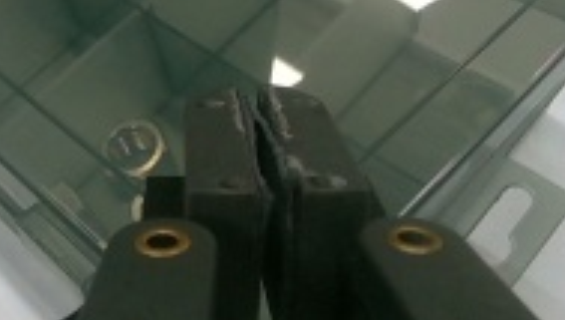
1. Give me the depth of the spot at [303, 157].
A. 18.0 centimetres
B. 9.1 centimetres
B
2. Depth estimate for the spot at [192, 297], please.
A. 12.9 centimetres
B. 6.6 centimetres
B
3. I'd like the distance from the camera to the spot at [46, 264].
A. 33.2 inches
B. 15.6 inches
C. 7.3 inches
C
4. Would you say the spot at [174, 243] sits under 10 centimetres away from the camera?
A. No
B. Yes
B
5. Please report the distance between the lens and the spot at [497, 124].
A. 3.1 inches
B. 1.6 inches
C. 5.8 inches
C
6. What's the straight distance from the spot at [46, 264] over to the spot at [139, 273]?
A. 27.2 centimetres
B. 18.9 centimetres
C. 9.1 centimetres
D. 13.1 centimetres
D
